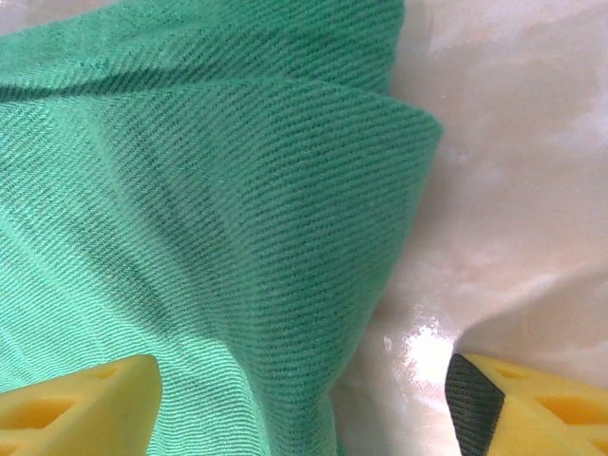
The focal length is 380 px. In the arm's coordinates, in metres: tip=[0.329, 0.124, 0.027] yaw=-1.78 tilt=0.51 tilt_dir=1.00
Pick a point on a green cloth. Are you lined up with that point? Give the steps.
Green cloth: at (209, 209)
Spot straight below the gripper: (306, 373)
Error right in the picture ≈ -0.027 m
Error up in the picture ≈ 0.039 m
Picture right, in the arm's axes = (cos(yaw), sin(yaw)) = (cos(-1.78), sin(-1.78)) = (-0.208, -0.978)
Picture up, in the arm's axes = (-sin(yaw), cos(yaw)) = (0.978, -0.208)
Move = error right · picture right + error up · picture up = -0.027 · (-0.208, -0.978) + 0.039 · (0.978, -0.208) = (0.044, 0.018) m
Target = tip + move = (0.329, 0.124) + (0.044, 0.018) = (0.373, 0.142) m
Distance to move = √(0.044² + 0.018²) = 0.048 m
Lined up (within 0.02 m)? 0.048 ≥ 0.02, so no
